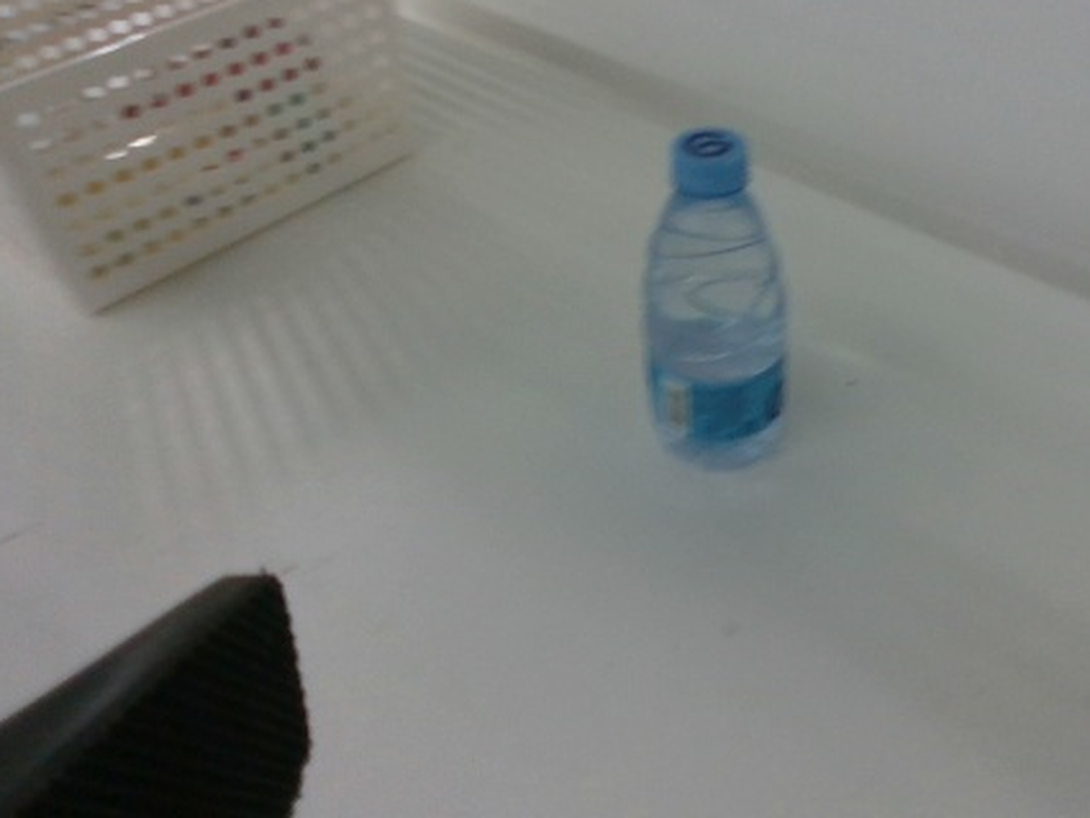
Query: The bottle less wide than 13 centimeters?
a) No
b) Yes
Result: b)
Query: which is nearer, the bottle or the dustbin
a) the dustbin
b) the bottle
Result: b)
